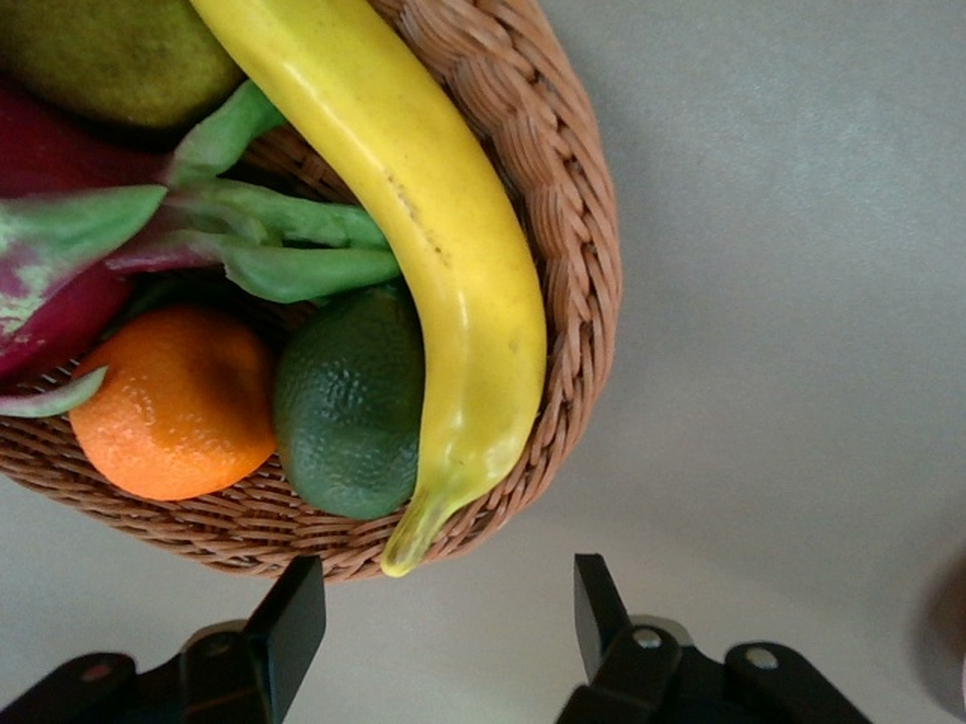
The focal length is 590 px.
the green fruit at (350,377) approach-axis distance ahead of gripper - 1 inch
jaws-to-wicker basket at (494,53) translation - 0 inches right, 5 inches up and 0 inches back
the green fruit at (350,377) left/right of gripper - left
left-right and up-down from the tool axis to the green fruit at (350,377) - 1 inch left and 2 inches up
